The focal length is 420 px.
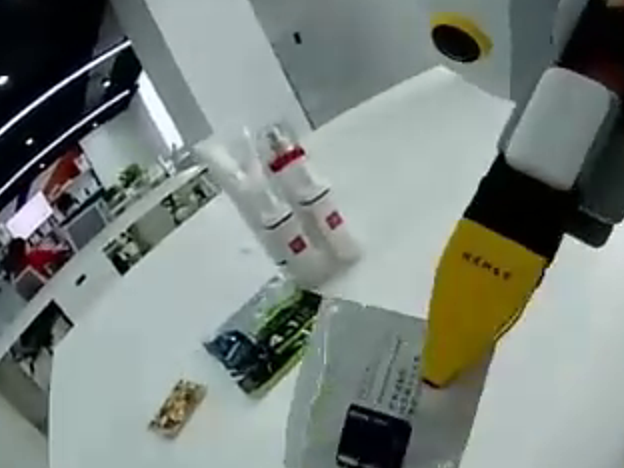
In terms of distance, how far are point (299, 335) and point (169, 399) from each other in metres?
0.165

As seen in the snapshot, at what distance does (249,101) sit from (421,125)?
2.206m

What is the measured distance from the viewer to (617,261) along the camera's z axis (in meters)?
0.250

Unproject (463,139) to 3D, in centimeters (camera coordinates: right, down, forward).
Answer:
(22.8, -15.7, 62.8)

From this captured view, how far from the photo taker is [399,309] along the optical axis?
0.333 metres

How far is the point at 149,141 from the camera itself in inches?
216.05

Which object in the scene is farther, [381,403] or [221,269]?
[221,269]

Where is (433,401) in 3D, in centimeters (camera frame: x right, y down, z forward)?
(3.6, 5.1, 11.8)

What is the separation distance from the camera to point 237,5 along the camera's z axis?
266.3cm

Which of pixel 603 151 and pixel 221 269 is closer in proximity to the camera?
pixel 603 151

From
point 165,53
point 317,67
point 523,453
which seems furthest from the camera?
point 317,67

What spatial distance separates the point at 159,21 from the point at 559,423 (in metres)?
2.949

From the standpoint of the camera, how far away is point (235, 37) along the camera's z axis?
2691mm

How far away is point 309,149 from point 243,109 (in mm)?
1841

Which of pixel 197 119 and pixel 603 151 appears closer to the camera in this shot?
pixel 603 151

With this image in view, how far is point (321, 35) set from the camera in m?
3.196

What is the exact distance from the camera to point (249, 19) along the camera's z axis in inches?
107.20

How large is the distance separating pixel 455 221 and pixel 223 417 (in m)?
0.290

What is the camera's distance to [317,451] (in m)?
0.127

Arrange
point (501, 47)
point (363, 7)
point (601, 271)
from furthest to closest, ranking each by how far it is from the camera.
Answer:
point (363, 7) → point (601, 271) → point (501, 47)

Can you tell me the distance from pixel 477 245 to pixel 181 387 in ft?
1.266

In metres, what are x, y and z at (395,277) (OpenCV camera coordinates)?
(0.075, 0.039, 0.379)

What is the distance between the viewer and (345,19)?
296.4cm
